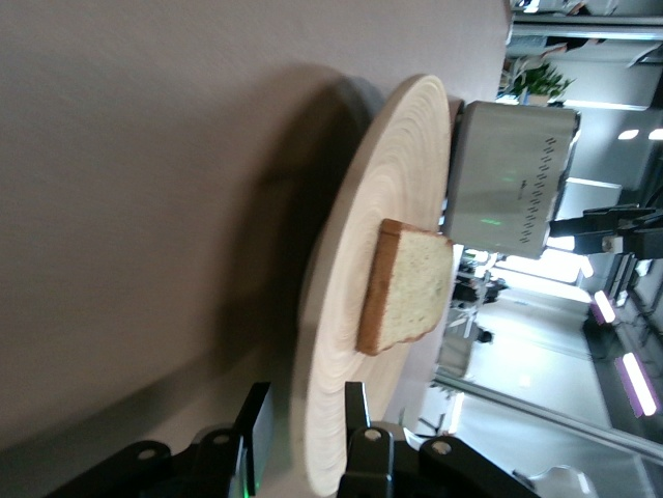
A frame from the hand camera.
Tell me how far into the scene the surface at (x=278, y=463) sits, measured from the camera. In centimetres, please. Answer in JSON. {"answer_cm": 27.9}
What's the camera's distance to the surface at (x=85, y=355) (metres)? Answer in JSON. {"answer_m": 0.122}
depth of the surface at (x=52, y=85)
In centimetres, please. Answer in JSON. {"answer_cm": 10.0}
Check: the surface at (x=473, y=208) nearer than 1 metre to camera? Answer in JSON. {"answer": true}
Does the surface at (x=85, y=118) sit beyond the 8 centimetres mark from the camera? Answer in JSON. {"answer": true}
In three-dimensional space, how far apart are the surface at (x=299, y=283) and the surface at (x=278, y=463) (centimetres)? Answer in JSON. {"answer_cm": 13.2}
